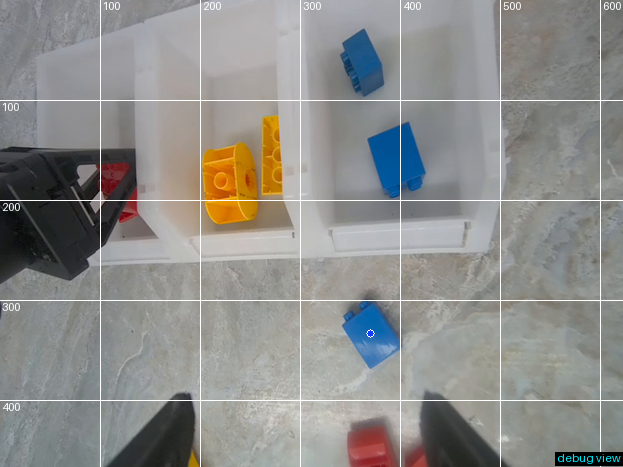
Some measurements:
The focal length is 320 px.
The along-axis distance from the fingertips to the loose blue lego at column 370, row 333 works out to 5.1 inches.
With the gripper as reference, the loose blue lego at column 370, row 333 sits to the right.
